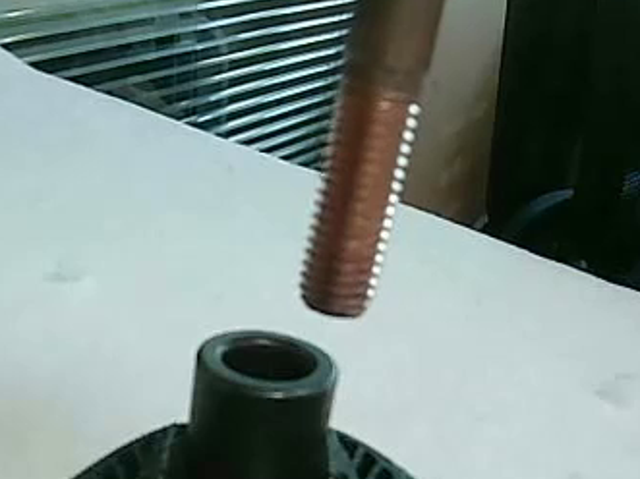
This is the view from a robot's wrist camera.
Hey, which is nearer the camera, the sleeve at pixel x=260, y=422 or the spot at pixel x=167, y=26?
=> The sleeve at pixel x=260, y=422, it seems.
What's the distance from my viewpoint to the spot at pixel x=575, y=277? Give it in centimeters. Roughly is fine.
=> Depth: 47 centimeters.
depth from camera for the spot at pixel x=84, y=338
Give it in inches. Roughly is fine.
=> That's 15 inches.
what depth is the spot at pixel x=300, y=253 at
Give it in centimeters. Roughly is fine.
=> The depth is 47 centimeters.
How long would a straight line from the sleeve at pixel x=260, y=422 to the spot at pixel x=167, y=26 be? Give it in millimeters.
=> Close to 896 millimeters.
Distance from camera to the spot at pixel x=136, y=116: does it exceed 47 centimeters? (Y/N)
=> Y
